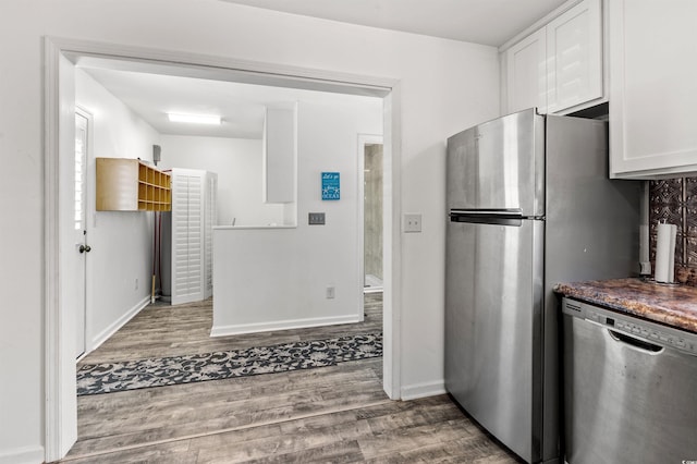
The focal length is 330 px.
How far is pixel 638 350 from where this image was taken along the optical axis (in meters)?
1.27

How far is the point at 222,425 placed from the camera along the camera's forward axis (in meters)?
1.98

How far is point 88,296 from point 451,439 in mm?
3265

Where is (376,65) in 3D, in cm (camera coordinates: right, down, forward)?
(18, -109, 218)

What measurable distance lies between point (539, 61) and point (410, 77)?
0.81 metres

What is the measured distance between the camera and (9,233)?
63.7 inches

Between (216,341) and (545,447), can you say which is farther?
(216,341)

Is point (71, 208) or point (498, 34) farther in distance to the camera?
point (498, 34)

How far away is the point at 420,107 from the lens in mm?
2277

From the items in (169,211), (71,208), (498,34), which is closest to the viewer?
(71,208)

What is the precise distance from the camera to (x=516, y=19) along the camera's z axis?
2.08 meters

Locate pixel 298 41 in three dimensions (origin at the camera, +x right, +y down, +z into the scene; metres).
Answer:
(-0.30, -1.16, 2.03)

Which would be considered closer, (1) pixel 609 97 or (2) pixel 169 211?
(1) pixel 609 97

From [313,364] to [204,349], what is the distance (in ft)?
3.60

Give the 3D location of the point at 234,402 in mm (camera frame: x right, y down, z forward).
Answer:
(-759, 1137, 2223)

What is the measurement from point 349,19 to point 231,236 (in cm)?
234

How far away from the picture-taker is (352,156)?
12.8 ft

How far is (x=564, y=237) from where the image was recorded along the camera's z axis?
5.41 ft

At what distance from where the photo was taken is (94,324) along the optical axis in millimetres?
3148

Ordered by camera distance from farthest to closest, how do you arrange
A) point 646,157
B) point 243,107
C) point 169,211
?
point 169,211 → point 243,107 → point 646,157

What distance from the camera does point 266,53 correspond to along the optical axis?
198 cm

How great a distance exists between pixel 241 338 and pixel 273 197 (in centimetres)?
157

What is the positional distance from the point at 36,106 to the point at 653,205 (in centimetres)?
324
